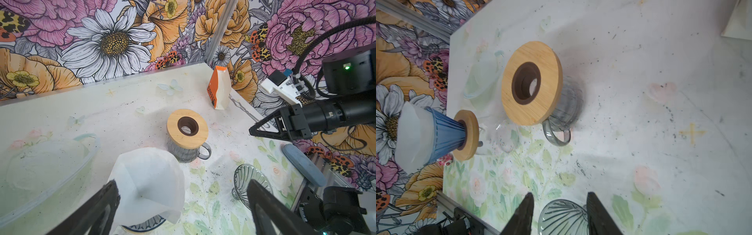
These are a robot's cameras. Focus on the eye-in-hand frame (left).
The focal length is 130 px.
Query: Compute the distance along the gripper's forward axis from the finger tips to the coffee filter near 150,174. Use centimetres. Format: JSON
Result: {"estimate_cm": 10.1}
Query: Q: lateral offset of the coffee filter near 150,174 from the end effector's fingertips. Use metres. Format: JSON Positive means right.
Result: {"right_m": -0.056}
